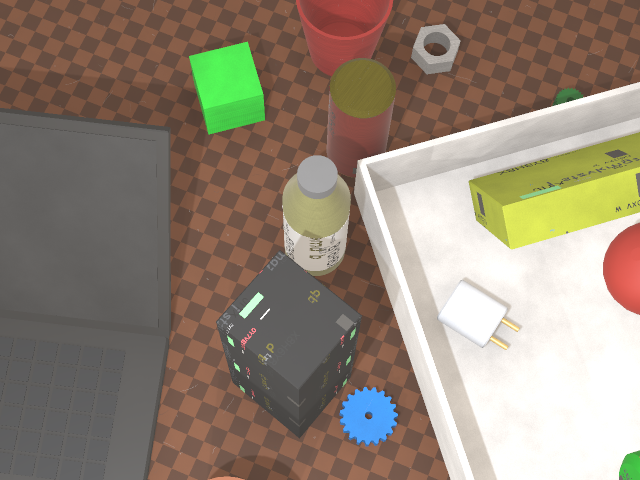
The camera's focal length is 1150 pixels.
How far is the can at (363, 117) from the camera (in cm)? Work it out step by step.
Physical span ≈ 5.1 cm
Edge pixels: (328, 116), (390, 119)
Span in pixels = √((390 - 328)² + (119 - 116)²) = 62 px
Distance from the camera = focal length · physical span / span in pixels = 1150 · 5.1 / 62 = 94.6 cm
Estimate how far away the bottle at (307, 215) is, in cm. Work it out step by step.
Physical span ≈ 5.0 cm
Edge pixels: (283, 215), (348, 215)
Span in pixels = 348 - 283 = 65 px
Distance from the camera = focal length · physical span / span in pixels = 1150 · 5.0 / 65 = 88.5 cm
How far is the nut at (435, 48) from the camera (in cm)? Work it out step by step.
Physical span ≈ 4.8 cm
Edge pixels: (426, 72), (445, 25)
Span in pixels = √((445 - 426)² + (72 - 25)²) = 51 px
Distance from the camera = focal length · physical span / span in pixels = 1150 · 4.8 / 51 = 108.2 cm
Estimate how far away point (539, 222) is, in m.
0.933
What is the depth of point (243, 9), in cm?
108.9
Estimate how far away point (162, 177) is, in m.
0.875
